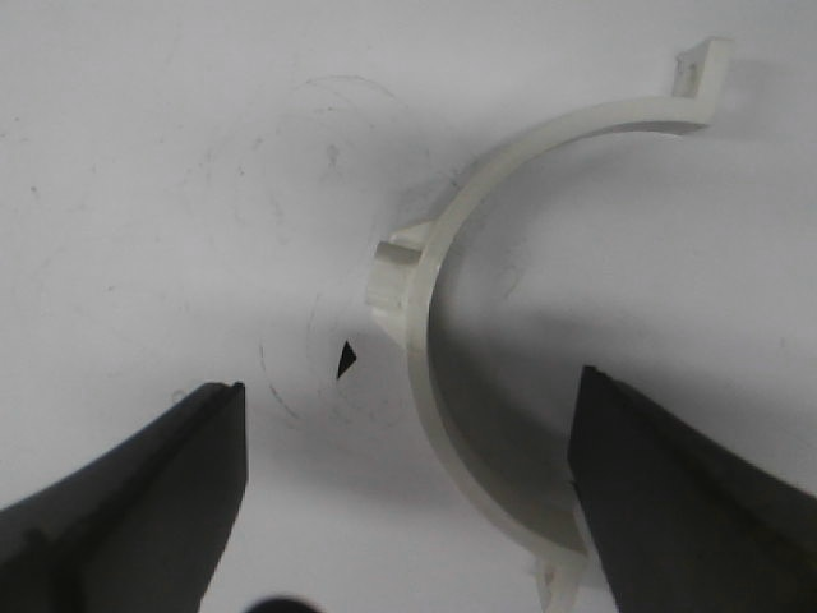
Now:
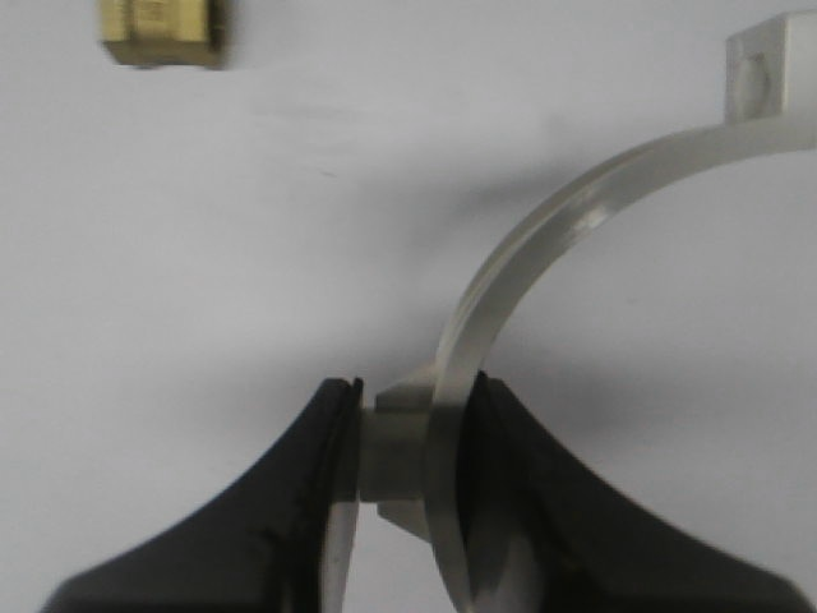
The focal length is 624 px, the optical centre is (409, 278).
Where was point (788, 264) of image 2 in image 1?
out of view
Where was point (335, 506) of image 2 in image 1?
on the gripper
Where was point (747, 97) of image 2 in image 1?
moved
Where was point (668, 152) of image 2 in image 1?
moved
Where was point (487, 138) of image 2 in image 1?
out of view
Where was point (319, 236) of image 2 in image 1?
out of view
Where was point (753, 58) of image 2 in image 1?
moved
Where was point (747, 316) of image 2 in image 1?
out of view
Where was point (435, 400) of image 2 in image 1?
moved
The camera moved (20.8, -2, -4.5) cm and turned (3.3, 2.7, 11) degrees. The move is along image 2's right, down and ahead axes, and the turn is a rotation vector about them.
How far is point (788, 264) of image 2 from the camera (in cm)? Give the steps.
In image 1: out of view, so can't triangulate
Estimated depth ≈ 21.8 cm
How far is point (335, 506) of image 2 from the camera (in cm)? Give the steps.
In image 1: it moves with the camera, so can't triangulate
Estimated depth ≈ 9.0 cm
